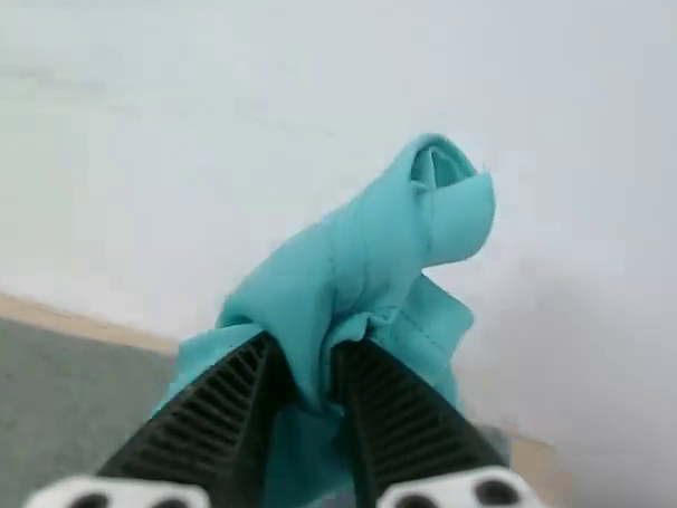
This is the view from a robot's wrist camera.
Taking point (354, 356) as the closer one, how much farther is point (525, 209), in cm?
Close to 30.0cm.

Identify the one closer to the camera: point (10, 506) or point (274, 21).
Point (10, 506) is closer.

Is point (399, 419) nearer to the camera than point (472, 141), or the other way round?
Point (399, 419).

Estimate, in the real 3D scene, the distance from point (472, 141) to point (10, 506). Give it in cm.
Close to 42.4cm.

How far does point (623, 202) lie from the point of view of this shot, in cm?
Roughly 40.2cm.

